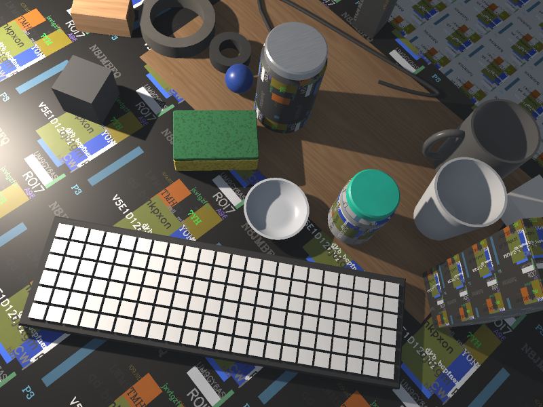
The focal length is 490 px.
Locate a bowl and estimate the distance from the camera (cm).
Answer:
(276, 208), 63.0 cm

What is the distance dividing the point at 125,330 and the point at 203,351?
0.091 meters

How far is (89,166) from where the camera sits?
2.062 feet

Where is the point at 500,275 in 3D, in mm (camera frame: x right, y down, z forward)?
(213, 67, 456)

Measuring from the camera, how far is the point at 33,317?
54.2 centimetres

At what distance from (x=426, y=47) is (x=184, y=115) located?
4.902ft

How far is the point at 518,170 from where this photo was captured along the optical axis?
0.692m

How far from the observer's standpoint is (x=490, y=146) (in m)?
0.680

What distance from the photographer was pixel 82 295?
555mm

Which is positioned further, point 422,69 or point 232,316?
point 422,69

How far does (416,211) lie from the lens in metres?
0.638

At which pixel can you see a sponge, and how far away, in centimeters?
(215,140), 61.8 centimeters

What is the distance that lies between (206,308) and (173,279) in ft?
0.170

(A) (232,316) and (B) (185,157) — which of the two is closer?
(A) (232,316)

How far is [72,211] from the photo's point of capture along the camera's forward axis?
1.986 ft

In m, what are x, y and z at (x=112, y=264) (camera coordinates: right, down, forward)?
(-0.186, 0.071, 0.574)

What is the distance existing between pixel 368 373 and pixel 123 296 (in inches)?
11.55

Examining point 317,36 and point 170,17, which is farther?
point 170,17

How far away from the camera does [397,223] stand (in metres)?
0.645
